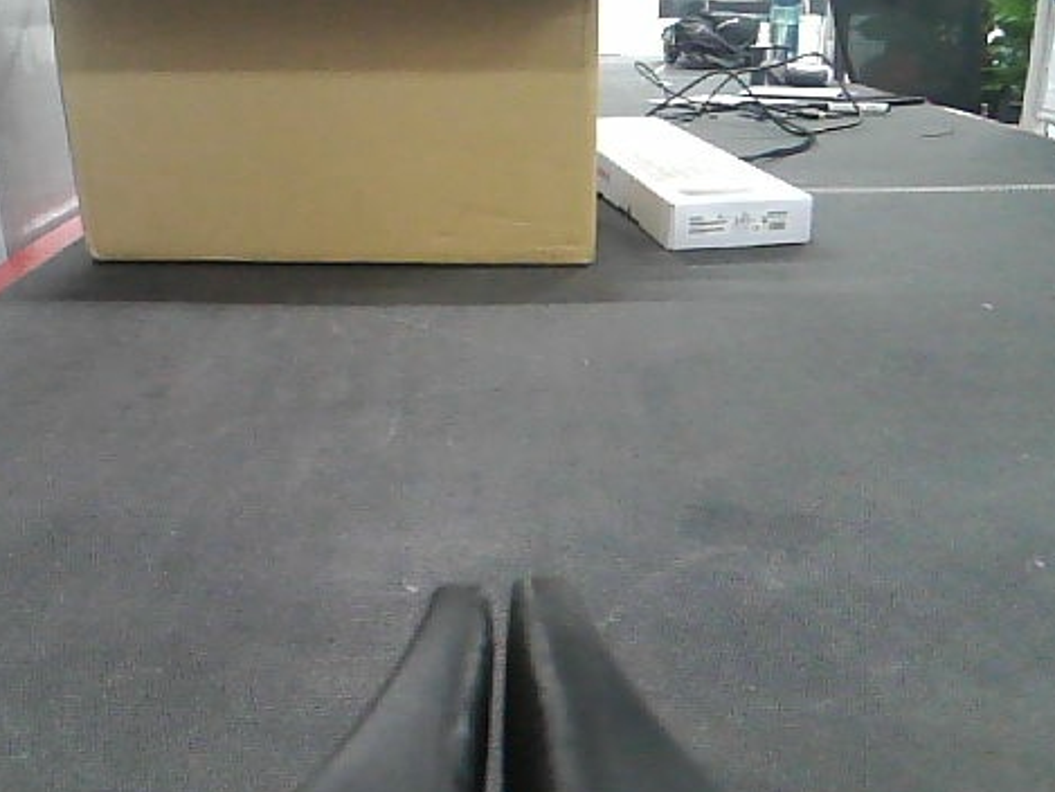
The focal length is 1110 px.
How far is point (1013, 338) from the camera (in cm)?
78.7
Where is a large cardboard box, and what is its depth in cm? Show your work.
Location: (264, 113)
Endpoints: (68, 117), (592, 117)
Span in the image = 592 − 68 = 524 px
Actual span ≈ 43.6 cm
Depth = focal length × actual span ÷ span in the image = 1110 × 43.6 ÷ 524 = 92.4 cm
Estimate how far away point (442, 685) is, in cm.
9.1
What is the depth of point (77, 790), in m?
0.36
